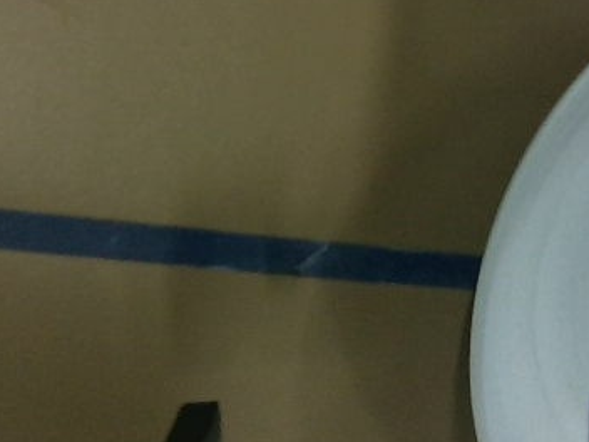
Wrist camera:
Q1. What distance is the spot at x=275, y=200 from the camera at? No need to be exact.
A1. 20 cm

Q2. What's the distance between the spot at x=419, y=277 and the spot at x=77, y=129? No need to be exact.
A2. 9 cm

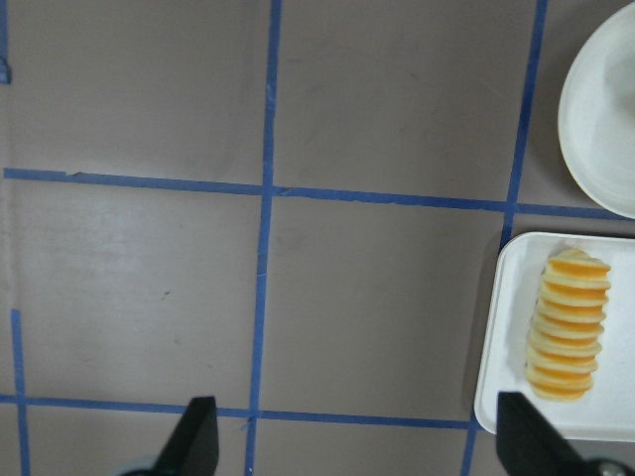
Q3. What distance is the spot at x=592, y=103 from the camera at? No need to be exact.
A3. 42 cm

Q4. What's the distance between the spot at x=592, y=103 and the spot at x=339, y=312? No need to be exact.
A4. 31 cm

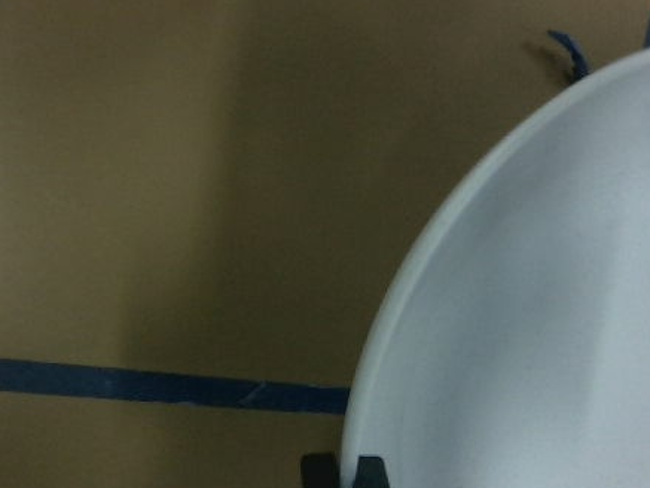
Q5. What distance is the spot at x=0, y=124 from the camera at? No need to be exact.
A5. 20 cm

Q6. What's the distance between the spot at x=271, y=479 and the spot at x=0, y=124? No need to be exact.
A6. 15 cm

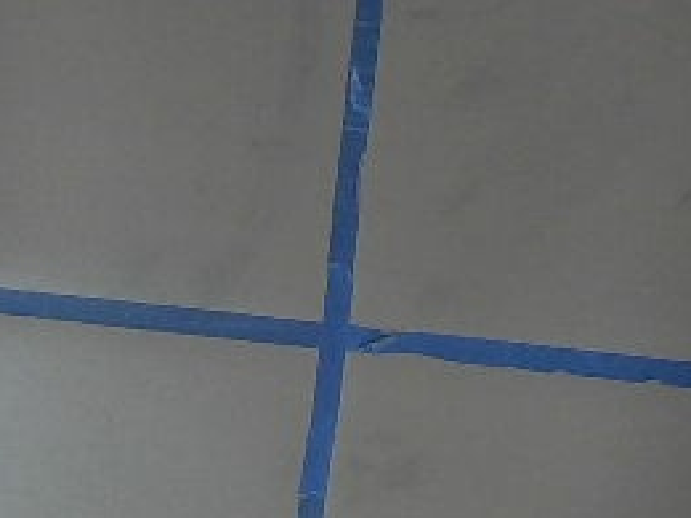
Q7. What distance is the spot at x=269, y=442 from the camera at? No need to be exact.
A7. 46 cm

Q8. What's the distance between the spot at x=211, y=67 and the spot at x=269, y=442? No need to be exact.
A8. 14 cm

